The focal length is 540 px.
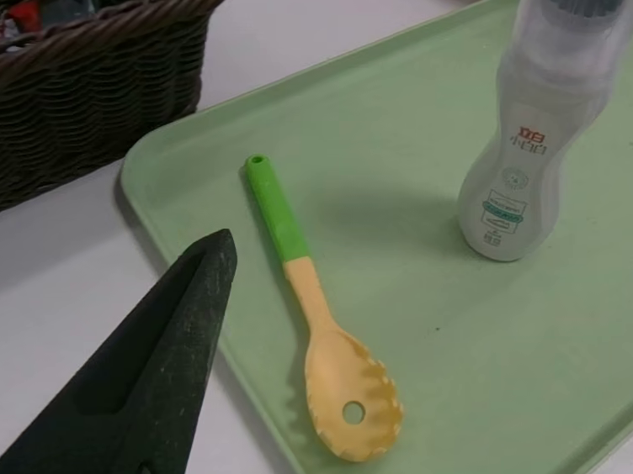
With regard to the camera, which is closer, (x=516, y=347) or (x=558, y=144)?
(x=558, y=144)

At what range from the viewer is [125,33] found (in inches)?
9.30

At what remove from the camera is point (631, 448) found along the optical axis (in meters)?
0.21

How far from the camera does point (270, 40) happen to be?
383 mm

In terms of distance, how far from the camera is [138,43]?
0.25 meters

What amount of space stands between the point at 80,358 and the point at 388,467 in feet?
0.47

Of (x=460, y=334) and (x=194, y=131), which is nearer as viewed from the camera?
(x=460, y=334)

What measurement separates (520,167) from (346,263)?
99mm

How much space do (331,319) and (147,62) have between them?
14.6 centimetres

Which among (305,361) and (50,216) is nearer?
(305,361)

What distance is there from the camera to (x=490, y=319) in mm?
250

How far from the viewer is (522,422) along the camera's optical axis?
0.725ft

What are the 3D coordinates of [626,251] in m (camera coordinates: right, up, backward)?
(0.164, -0.007, -0.268)

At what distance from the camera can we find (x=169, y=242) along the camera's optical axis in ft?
0.93

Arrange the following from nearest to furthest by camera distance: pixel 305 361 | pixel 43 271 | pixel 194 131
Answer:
pixel 305 361, pixel 43 271, pixel 194 131

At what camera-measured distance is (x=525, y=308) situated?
0.827 feet

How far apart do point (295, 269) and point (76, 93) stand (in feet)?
0.41

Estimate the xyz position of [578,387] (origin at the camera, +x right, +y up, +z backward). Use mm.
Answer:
(118, -68, -228)

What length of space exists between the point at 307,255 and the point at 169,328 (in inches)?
6.65

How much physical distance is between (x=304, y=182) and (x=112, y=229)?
10.1 centimetres

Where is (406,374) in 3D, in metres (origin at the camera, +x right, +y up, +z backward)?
(0.040, -0.062, -0.237)

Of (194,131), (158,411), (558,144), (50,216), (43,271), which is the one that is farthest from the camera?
(194,131)

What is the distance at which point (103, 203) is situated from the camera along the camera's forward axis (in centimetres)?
30.6
